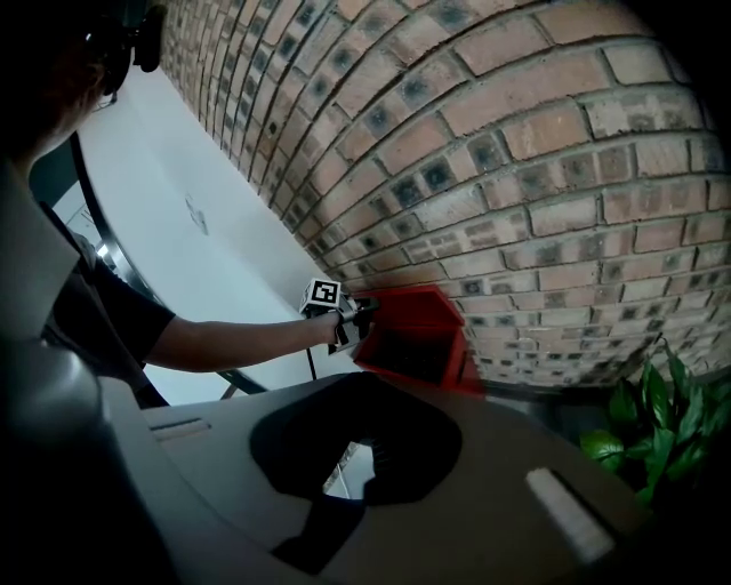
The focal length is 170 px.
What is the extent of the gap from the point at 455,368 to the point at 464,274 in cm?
23.9

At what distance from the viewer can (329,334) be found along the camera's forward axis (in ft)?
1.11

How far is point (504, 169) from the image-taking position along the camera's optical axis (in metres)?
0.17

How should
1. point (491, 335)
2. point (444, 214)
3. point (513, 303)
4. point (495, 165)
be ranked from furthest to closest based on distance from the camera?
point (491, 335), point (513, 303), point (444, 214), point (495, 165)

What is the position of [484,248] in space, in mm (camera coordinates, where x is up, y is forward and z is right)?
(72, 270, 219)

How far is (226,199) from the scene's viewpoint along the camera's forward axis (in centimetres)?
45.5

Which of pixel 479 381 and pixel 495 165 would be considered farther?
pixel 479 381

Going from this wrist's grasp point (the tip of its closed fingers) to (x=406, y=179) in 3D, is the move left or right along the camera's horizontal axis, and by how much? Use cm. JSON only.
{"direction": "right", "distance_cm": 7.9}

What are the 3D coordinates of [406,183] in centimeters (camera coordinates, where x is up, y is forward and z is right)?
(18.0, 26.5, 7.3)

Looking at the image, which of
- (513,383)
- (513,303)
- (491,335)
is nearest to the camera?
(513,303)

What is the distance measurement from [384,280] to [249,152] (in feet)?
1.82

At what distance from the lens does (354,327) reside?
371 millimetres

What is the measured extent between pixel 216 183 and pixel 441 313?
82.3cm

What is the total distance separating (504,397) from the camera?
1.944 ft

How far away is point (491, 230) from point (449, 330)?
0.962 feet

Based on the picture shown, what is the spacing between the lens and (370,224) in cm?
37.1

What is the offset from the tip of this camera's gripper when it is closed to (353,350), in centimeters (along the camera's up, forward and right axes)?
(-20.5, 59.1, -3.4)

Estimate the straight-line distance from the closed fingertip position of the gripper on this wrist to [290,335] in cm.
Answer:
21.9

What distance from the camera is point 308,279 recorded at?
24.84 inches

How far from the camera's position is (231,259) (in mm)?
571

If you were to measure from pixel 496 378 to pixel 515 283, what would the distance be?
544 millimetres

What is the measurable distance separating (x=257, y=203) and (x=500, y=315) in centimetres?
80.1

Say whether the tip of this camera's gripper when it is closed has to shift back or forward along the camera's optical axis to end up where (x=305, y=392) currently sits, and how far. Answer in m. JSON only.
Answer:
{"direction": "back", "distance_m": 0.031}

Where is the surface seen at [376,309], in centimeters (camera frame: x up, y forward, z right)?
(-5.1, 42.5, 3.2)

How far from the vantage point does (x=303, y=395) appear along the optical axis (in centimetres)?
7.2

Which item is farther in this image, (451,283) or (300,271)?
(300,271)

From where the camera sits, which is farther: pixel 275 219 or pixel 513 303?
pixel 275 219
